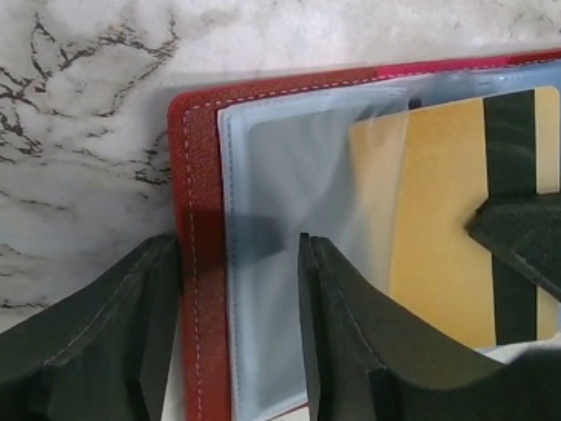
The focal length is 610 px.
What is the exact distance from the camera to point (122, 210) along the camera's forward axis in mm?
144

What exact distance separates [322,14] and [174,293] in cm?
7.7

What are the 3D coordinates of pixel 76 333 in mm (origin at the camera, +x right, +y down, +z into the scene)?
(-29, 17, 85)

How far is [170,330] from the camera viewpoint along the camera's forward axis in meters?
0.139

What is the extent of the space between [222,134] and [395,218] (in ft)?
0.188

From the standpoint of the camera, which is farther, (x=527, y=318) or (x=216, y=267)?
(x=527, y=318)

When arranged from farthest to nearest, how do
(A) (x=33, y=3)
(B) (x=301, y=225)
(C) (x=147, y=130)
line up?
(B) (x=301, y=225)
(C) (x=147, y=130)
(A) (x=33, y=3)

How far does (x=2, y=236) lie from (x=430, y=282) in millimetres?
117

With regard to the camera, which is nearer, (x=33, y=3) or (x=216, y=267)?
(x=33, y=3)

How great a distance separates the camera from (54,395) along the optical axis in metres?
0.064

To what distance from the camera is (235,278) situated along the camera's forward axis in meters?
0.159

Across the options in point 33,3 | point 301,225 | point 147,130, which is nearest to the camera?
point 33,3

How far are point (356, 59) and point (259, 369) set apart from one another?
0.294 feet

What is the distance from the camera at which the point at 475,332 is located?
187 mm

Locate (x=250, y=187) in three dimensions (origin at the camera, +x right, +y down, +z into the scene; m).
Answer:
(-0.008, -0.006, 0.151)

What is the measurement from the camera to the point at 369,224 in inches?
6.71

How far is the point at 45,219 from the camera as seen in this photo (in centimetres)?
13.7

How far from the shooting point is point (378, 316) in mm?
93

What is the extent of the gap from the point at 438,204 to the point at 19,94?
0.111 meters

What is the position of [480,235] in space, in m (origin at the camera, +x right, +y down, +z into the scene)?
(0.055, 0.007, 0.170)

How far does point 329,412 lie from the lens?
96 millimetres

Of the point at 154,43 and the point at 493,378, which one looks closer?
the point at 493,378

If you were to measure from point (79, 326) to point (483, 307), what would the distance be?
0.132m
